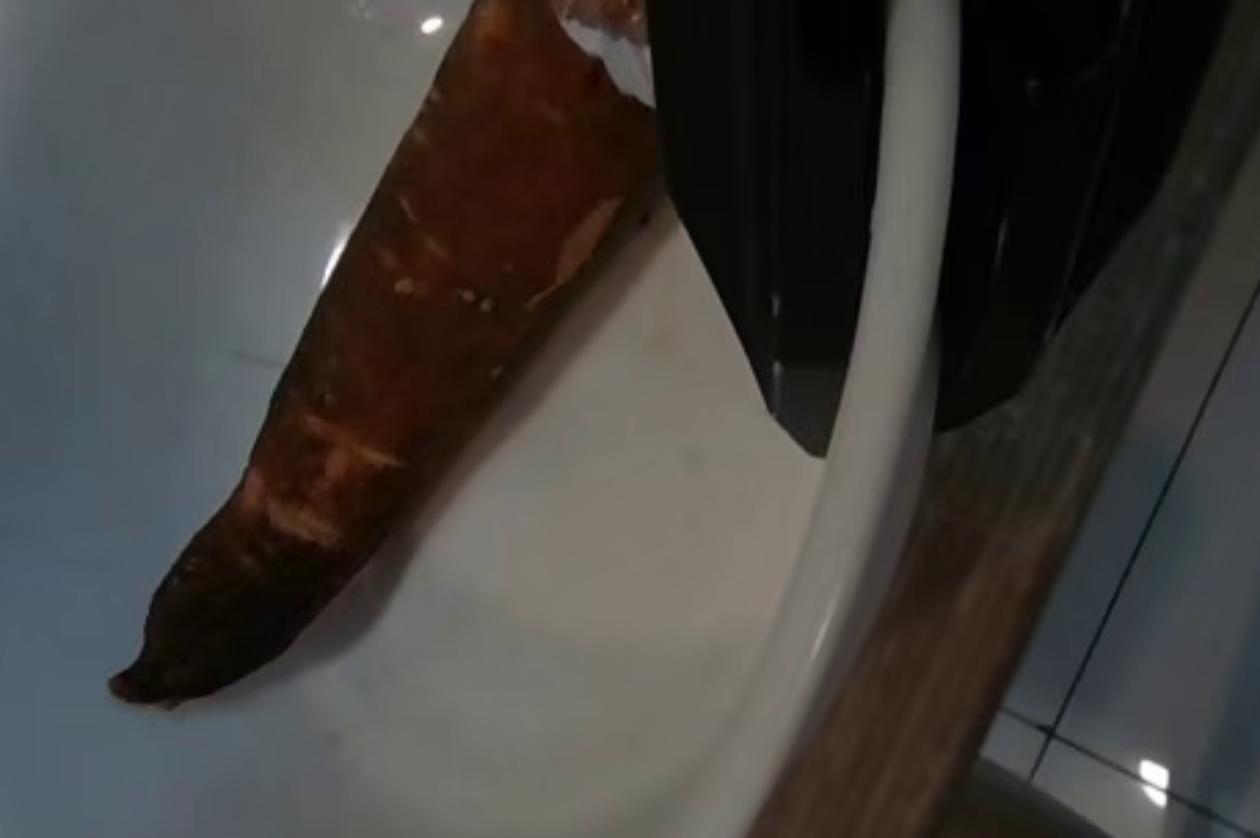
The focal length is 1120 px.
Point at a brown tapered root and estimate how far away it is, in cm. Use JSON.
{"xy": [412, 379], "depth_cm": 13.0}
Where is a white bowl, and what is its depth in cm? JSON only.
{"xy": [439, 817], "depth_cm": 13.6}
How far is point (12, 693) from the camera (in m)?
0.146
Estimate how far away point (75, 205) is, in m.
0.158
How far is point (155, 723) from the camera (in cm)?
15.0
